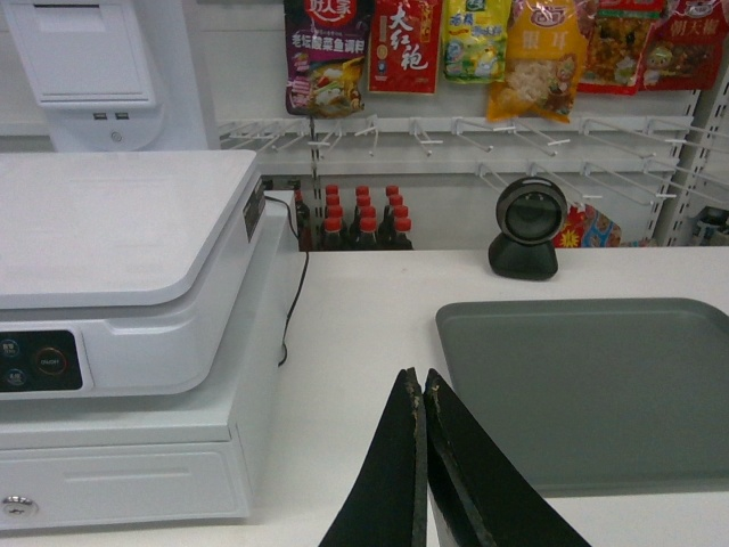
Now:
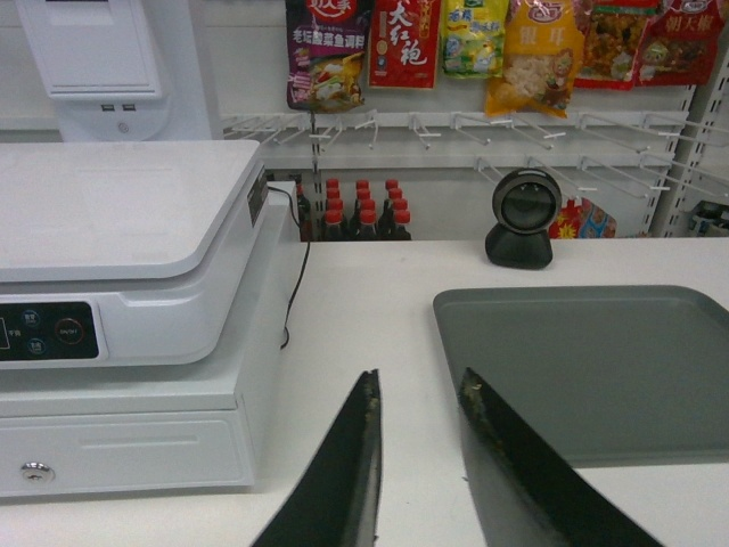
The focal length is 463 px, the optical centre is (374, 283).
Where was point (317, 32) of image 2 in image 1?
[316, 36]
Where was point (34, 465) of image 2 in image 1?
[16, 499]
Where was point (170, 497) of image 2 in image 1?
[161, 529]
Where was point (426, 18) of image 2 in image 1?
[427, 23]
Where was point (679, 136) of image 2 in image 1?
[683, 141]
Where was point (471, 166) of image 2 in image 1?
[472, 172]
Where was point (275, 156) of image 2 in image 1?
[273, 162]
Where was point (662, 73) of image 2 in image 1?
[666, 78]
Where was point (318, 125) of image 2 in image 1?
[317, 131]
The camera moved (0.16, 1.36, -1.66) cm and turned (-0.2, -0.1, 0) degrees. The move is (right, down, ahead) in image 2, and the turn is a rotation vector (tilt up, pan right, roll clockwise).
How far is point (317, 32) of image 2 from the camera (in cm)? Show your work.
Match in image 1: (316, 36)
Lens distortion: small
With the camera's turn undone = (316, 36) rotated by (0.2, 0.1, 0) degrees = (317, 34)
Disparity in y = 34 - 32 = 2 px, too small to triangulate
Estimated depth ≈ 93.1 cm
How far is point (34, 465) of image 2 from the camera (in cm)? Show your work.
Match in image 1: (16, 499)
Lens distortion: small
With the camera's turn undone = (16, 499) rotated by (0.2, 0.1, 0) degrees = (18, 497)
Disparity in y = 497 - 465 = 32 px
Pixels from centre = 497 - 283 = 214 px
Depth = (focal length × move down - pixels from centre × move ahead) / disparity = (463 × 1.36 - 214 × (-1.66)) / 32 = (629.68 - (-355.24)) / 32 = 984.92 / 32 = 30.8 cm
